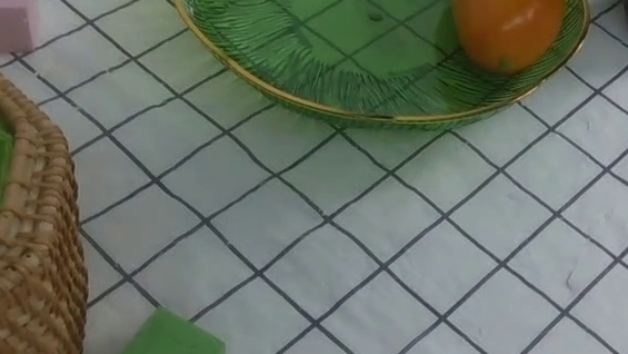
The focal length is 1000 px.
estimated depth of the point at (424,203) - 55.5 cm
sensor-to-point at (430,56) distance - 63.6 cm
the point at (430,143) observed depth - 58.4 cm
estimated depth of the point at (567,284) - 52.6 cm
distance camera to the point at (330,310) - 50.6 cm
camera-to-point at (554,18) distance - 59.2 cm
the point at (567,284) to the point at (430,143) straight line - 11.7 cm
